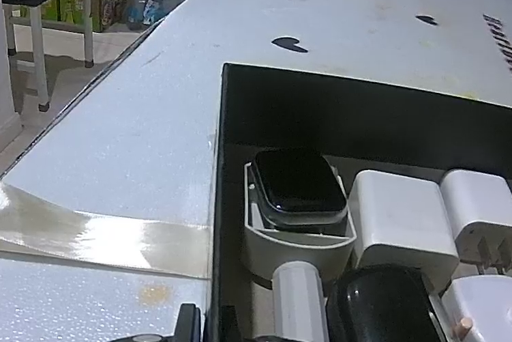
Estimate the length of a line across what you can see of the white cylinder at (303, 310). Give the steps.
Real size ≈ 1.8 cm
Edges: (274, 314), (324, 308)
Size in the image = sqrt((324 - 274)^2 + (314 - 308)^2) = 50 px
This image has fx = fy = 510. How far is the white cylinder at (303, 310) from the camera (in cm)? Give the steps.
Distance from the camera = focal length * real size / size in the image = 510 * 1.8 / 50 = 18.4 cm
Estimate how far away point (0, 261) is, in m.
0.207
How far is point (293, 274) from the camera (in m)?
0.191
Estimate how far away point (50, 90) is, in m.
1.644
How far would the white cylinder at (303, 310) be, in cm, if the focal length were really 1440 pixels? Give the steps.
Distance from the camera = focal length * real size / size in the image = 1440 * 1.8 / 50 = 51.8 cm
